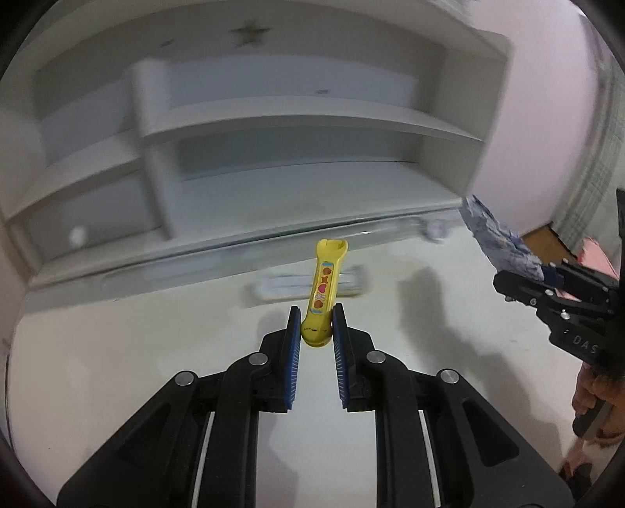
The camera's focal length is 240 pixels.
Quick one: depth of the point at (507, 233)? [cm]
The point at (507, 233) sits about 15.4 centimeters away.

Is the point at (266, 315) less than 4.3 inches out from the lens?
no

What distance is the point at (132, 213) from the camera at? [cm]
20.3 centimeters.

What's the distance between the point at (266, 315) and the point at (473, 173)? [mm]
Straight line: 408 millimeters.

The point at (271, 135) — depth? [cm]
32.8 centimeters or so.

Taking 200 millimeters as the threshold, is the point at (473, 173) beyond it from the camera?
yes

